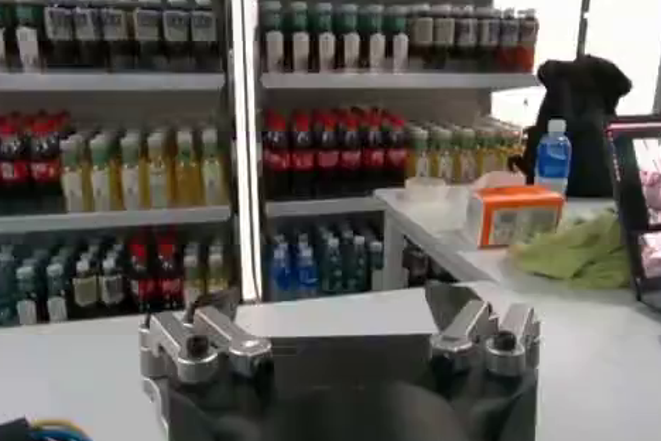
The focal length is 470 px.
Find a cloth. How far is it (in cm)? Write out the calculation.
Position in the image: (578, 253)
Opposite edges: (559, 226), (577, 285)
Apparent size = √((577 - 559)² + (285 - 226)²) = 62 px
True size ≈ 8.9 cm
Depth = focal length · true size / apparent size = 470 · 8.9 / 62 = 67.5 cm
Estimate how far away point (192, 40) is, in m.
1.25
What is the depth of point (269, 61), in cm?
127.4
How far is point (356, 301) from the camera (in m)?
0.61
